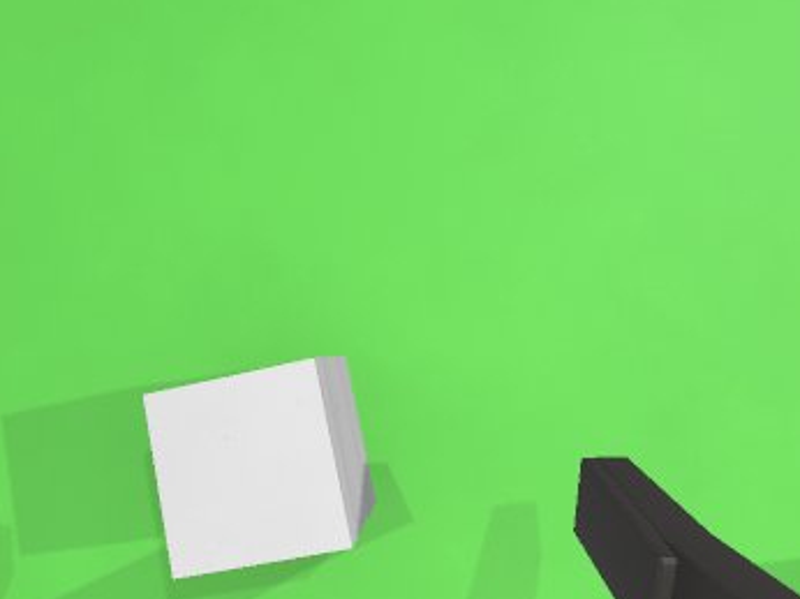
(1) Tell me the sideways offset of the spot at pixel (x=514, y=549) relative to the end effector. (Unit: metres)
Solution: right 0.049 m
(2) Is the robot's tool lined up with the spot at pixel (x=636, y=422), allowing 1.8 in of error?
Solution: no
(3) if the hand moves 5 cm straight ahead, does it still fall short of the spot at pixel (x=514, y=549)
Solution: no
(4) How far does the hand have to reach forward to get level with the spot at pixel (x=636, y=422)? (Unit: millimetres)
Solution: 26 mm
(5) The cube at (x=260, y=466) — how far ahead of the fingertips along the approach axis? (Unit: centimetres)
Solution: 0.6 cm
